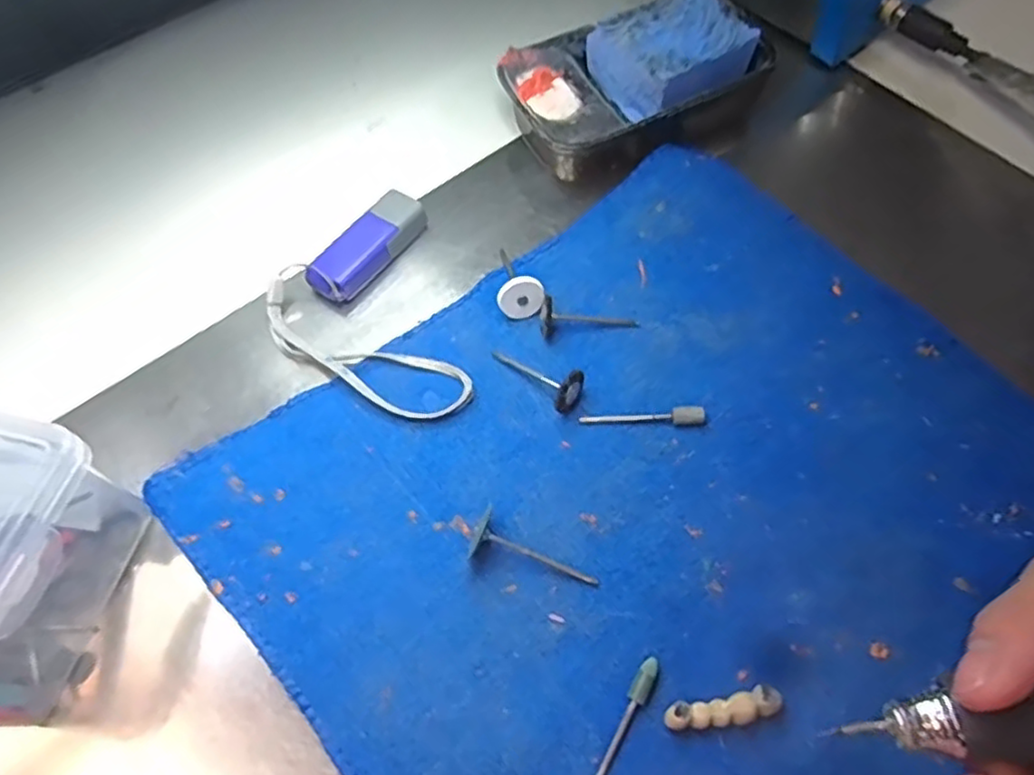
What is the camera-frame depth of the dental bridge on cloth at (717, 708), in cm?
21.8
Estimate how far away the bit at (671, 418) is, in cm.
26.9
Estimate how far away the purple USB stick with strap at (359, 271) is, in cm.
29.3
